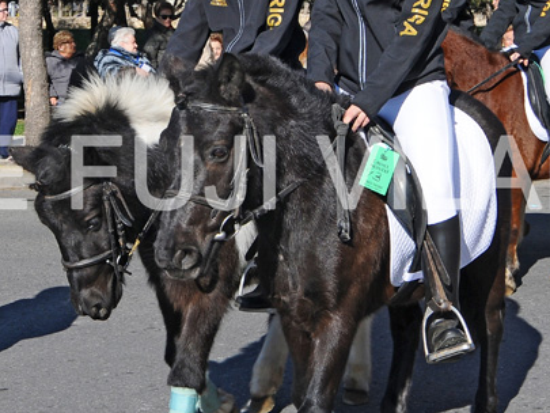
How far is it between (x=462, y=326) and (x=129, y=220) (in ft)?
4.64

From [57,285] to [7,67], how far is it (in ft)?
23.4

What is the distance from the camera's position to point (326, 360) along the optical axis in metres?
4.24

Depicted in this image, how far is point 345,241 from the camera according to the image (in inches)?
168

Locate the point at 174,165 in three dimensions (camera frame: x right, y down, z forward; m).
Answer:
(-0.34, -0.14, 4.07)

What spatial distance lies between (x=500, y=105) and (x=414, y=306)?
3008mm

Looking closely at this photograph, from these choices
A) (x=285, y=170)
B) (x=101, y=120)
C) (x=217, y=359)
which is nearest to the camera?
(x=285, y=170)

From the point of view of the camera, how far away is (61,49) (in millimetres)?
15412

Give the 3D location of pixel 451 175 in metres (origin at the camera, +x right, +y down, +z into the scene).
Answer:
(0.68, -0.12, 4.71)

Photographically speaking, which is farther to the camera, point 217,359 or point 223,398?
point 217,359

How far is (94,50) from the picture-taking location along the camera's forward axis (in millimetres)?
24173

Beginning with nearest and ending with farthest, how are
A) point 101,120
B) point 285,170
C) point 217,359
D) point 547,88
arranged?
point 285,170 < point 101,120 < point 217,359 < point 547,88

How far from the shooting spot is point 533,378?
21.1 feet

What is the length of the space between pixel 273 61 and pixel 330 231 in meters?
0.64

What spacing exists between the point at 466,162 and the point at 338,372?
1.15 metres

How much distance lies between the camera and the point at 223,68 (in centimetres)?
398

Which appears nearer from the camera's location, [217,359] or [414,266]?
[414,266]

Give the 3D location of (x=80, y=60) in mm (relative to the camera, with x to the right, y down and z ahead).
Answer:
(-2414, -1815, 14955)

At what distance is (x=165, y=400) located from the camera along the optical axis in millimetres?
5956

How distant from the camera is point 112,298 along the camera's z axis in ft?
16.4

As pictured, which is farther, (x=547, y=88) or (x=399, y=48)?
(x=547, y=88)

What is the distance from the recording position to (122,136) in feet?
16.5

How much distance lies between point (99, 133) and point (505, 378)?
2.67m
